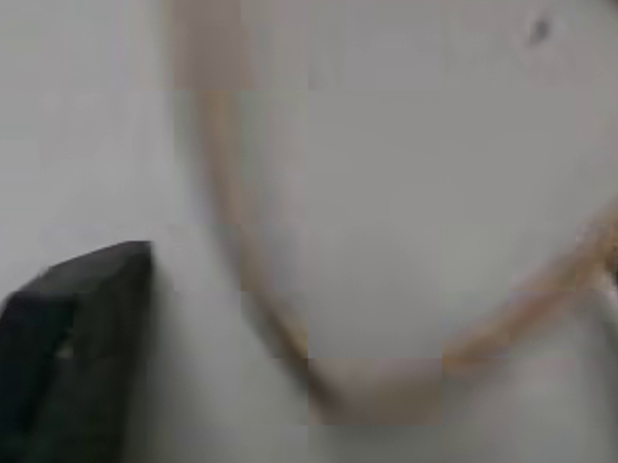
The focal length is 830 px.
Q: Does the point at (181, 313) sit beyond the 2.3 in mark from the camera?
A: yep
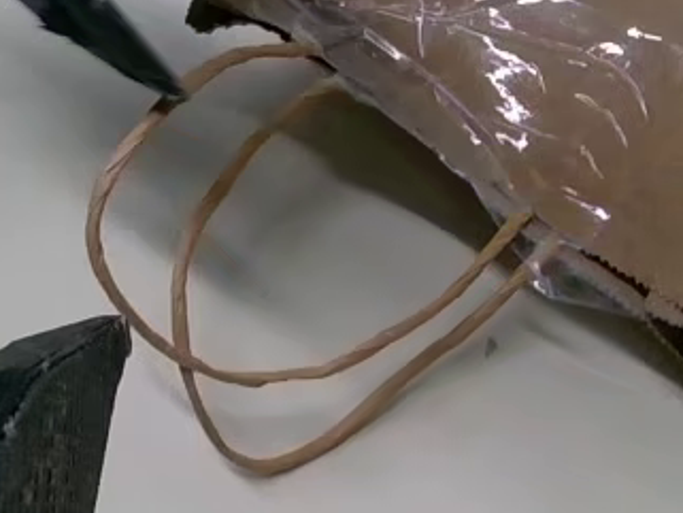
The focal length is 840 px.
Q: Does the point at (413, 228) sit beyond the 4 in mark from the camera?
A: yep
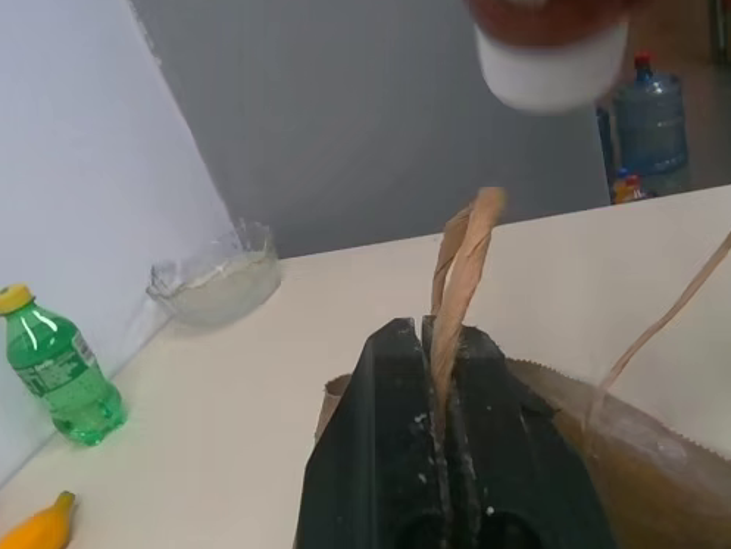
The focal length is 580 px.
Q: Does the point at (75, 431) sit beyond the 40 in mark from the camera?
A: nope
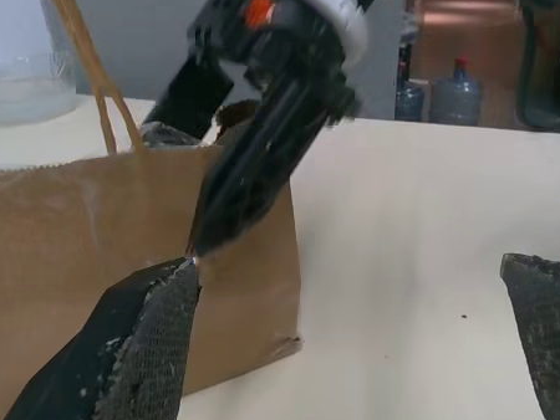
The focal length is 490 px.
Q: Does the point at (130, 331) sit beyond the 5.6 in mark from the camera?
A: nope
